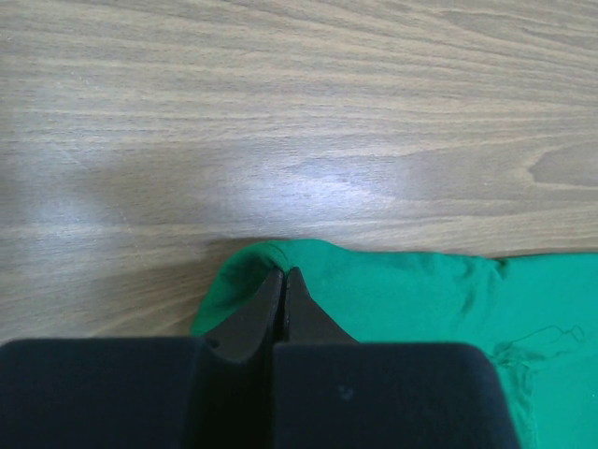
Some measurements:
The camera is separated from the spot at pixel (472,184) by 24 cm.
The camera is separated from the spot at pixel (35,128) by 14 cm.
The camera is separated from the spot at pixel (219,64) by 17 cm.
